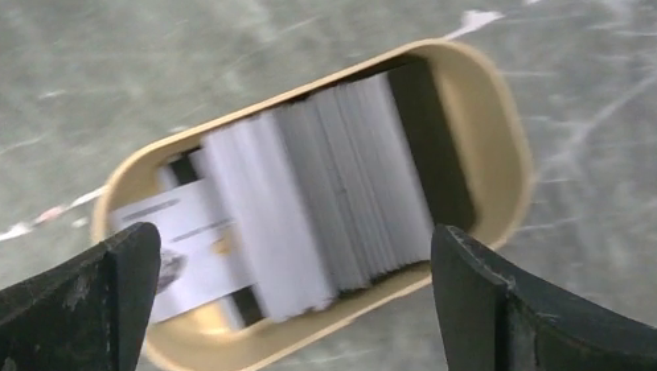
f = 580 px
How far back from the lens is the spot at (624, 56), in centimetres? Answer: It's about 33.2cm away.
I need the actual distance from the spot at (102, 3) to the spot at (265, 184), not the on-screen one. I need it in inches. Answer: The distance is about 4.6in.
